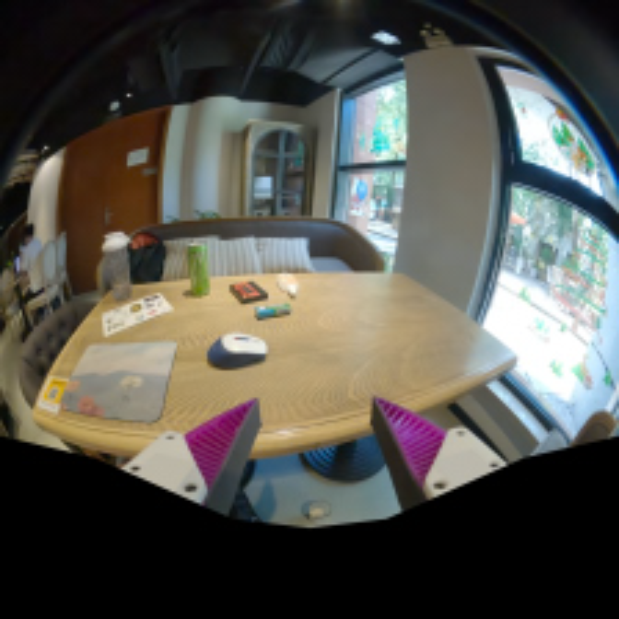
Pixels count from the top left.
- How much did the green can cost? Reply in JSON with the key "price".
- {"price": "can't tell from the photo"}
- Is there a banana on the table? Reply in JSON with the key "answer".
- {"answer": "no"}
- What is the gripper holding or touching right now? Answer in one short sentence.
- The gripper is open and isn't holding or touching anything.
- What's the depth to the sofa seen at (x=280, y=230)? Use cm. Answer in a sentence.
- The depth is 168.2 cm.
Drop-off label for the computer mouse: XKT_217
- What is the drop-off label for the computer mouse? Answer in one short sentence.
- The drop-off label for the computer mouse is XKT_217.
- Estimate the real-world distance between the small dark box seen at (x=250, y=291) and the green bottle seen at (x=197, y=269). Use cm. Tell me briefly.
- About 16.4 cm, straight-line.
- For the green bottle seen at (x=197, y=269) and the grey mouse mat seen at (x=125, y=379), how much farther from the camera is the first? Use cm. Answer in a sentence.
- Depth difference is 29.3 cm.
